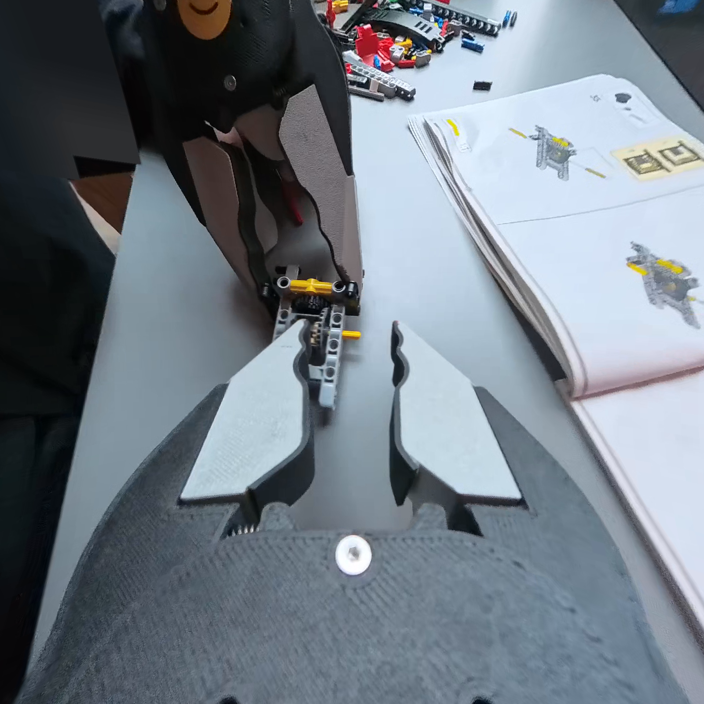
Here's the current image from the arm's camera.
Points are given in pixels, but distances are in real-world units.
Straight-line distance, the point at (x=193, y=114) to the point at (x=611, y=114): 32.7 centimeters.
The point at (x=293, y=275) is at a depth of 18.0 centimeters.
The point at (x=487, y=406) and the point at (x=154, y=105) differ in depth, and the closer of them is the point at (x=487, y=406).
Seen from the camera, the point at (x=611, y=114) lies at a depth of 25.0 centimeters.
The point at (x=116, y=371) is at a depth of 18.4 centimeters.
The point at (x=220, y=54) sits 13.4 centimeters from the camera.
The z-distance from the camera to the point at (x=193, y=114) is 14.9 centimeters.
